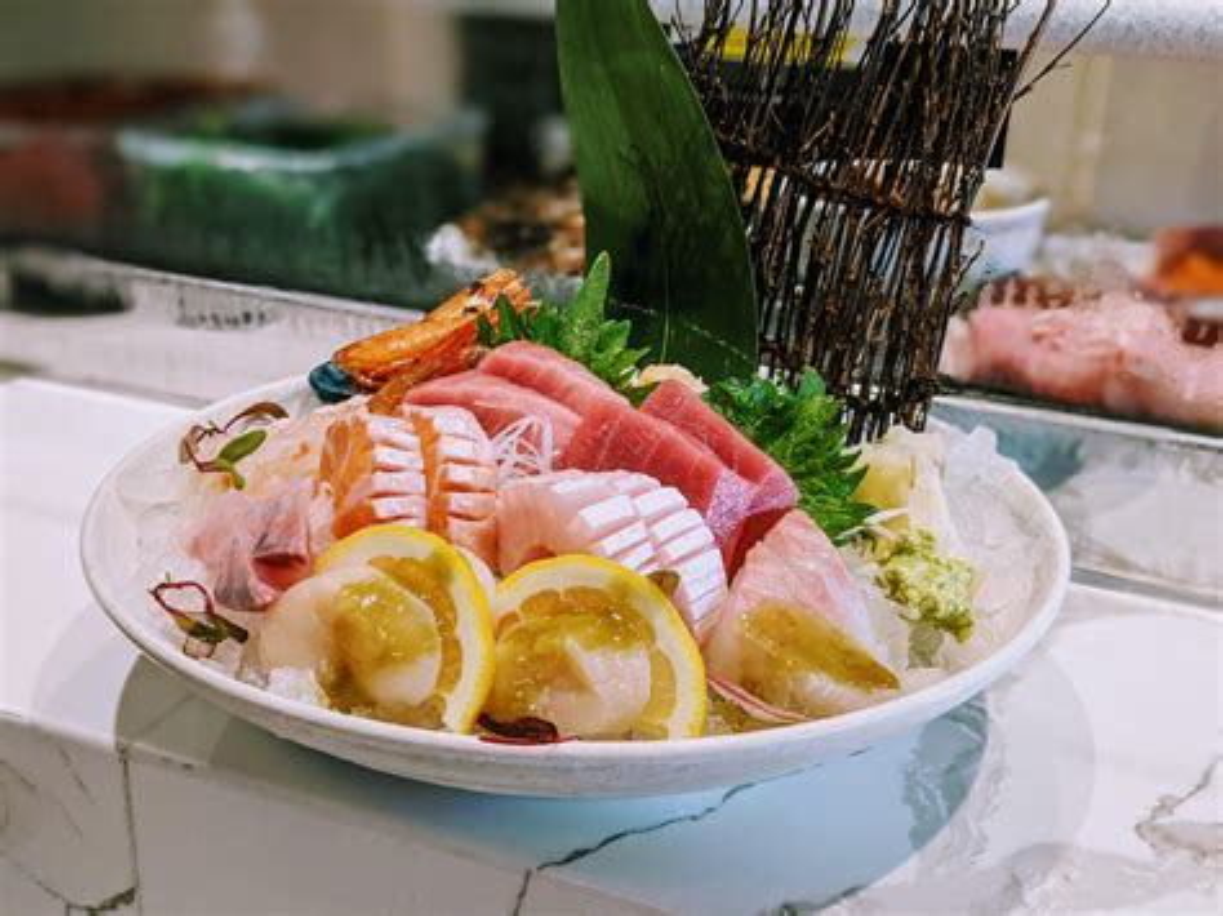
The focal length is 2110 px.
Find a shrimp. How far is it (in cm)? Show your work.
Position in the image: (432, 336)
Endpoints: (352, 378), (527, 287)
Apparent size = √((527 − 352)² + (378 − 287)²) = 197 px
Physical size ≈ 6.4 cm
Distance from the camera = focal length × physical size ÷ apparent size = 2110 × 6.4 ÷ 197 = 68.5 cm
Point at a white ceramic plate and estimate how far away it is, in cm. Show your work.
Position in the image: (553, 759)
Endpoints: (119, 628), (1002, 674)
Apparent size = √((1002 − 119)² + (674 − 628)²) = 884 px
Physical size ≈ 21.2 cm
Distance from the camera = focal length × physical size ÷ apparent size = 2110 × 21.2 ÷ 884 = 50.6 cm
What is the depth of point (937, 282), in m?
0.66
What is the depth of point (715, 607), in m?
0.55
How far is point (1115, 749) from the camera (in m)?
0.59
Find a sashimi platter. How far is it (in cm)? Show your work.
Position in the image: (571, 561)
Endpoints: (83, 530), (1059, 584)
Apparent size = √((1059 − 83)² + (584 − 530)²) = 977 px
Physical size ≈ 25.7 cm
Distance from the camera = focal length × physical size ÷ apparent size = 2110 × 25.7 ÷ 977 = 55.5 cm
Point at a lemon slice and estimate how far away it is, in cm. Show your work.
Position in the image: (594, 654)
Endpoints: (496, 607), (705, 705)
Apparent size = √((705 − 496)² + (705 − 607)²) = 231 px
Physical size ≈ 5.6 cm
Distance from the camera = focal length × physical size ÷ apparent size = 2110 × 5.6 ÷ 231 = 51.2 cm
